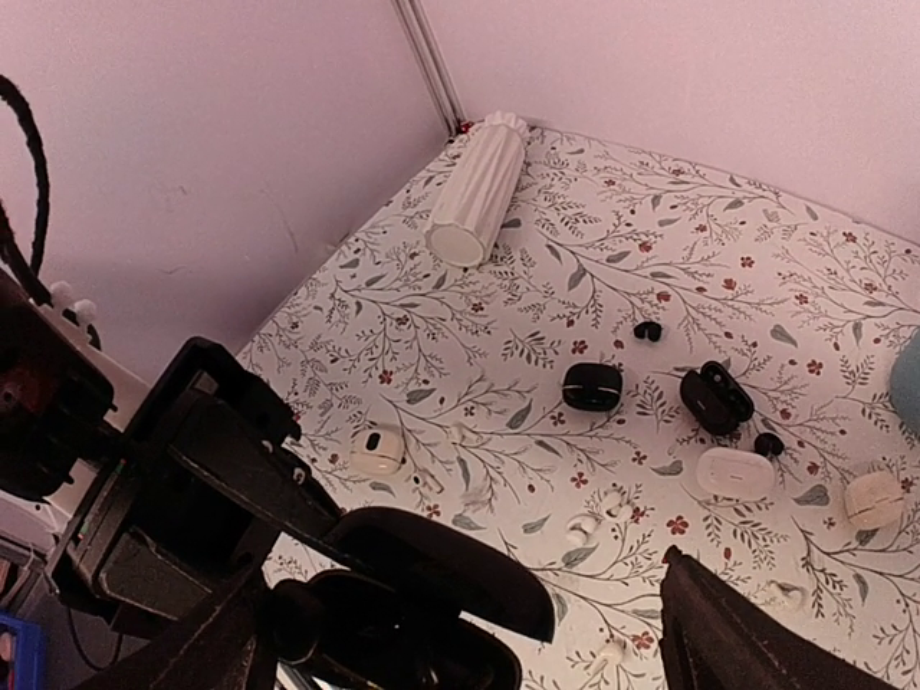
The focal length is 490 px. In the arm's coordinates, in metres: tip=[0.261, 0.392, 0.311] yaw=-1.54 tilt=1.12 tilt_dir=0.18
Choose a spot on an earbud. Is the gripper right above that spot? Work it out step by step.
Earbud: at (647, 329)
Spot straight below the gripper: (468, 592)
Gap right in the image ≈ 0.096 m
Gap up in the image ≈ 0.264 m
Image right, in the arm's axes = (cos(yaw), sin(yaw)) = (cos(-1.54), sin(-1.54)) = (0.031, -1.000)
Image up, in the arm's axes = (-sin(yaw), cos(yaw)) = (1.000, 0.031)
Move = gap right × image right + gap up × image up = 0.096 × (0.031, -1.000) + 0.264 × (1.000, 0.031) = (0.267, -0.088) m
Goal = tip + move = (0.261, 0.392) + (0.267, -0.088) = (0.528, 0.304) m
Distance to move = √(0.267² + (-0.088)²) = 0.281 m
Lined up (within 0.02 m)? 0.281 ≥ 0.02, so no
